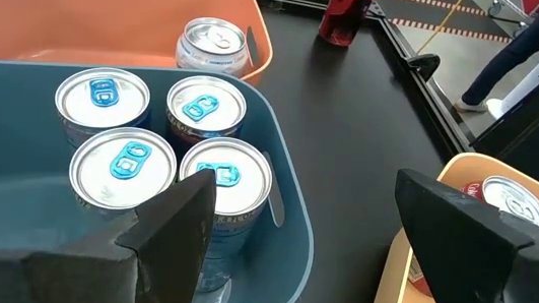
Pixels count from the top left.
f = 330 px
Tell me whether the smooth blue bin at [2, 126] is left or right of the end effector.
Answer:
Left
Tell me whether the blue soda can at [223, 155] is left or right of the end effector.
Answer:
Left
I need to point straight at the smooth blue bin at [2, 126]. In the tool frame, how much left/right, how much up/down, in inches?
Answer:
Left by 8.6 inches and down by 1.2 inches
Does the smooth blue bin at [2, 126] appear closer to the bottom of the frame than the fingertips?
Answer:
No
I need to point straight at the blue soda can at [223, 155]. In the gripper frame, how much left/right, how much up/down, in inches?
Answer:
Left by 1.6 inches and down by 1.1 inches
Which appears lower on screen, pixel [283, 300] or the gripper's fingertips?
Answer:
Pixel [283, 300]
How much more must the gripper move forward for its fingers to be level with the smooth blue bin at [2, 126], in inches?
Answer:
Approx. 5.3 inches
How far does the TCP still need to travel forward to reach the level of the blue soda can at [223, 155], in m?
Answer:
Approx. 0.080 meters
